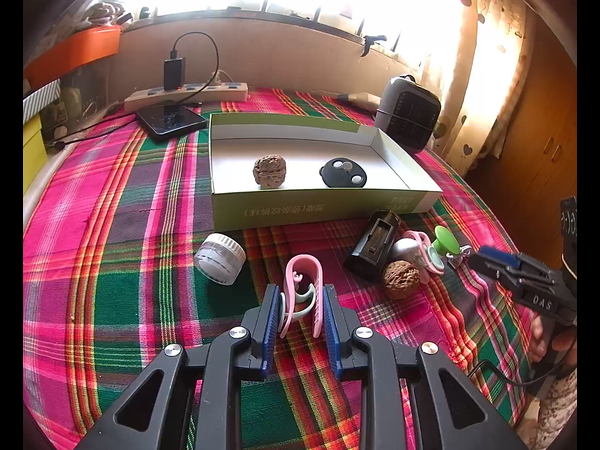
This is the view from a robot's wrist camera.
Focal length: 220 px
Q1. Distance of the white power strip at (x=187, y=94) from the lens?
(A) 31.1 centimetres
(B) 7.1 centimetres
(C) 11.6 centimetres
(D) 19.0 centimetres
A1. A

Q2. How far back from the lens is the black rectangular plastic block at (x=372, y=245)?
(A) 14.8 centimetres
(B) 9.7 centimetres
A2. A

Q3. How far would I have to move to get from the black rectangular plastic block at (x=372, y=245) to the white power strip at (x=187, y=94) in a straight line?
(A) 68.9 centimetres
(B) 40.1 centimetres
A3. B

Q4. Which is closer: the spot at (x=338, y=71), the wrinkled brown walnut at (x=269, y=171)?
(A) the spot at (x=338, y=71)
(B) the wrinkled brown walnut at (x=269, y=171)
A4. B

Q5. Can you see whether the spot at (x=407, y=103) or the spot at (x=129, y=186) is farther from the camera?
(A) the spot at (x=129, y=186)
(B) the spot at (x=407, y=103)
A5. B

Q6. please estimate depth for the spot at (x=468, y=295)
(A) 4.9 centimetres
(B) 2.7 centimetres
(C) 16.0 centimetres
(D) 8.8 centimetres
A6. C

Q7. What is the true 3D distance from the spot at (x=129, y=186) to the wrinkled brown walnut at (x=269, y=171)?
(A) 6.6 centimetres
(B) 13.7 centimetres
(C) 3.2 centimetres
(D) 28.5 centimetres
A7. B

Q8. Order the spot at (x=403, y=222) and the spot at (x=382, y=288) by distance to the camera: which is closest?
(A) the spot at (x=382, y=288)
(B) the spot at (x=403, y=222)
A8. A

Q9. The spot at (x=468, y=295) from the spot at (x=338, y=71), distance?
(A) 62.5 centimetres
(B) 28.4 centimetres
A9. A

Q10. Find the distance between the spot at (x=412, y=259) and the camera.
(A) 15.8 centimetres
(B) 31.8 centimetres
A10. A

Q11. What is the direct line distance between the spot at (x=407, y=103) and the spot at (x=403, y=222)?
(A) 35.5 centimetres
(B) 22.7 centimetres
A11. B

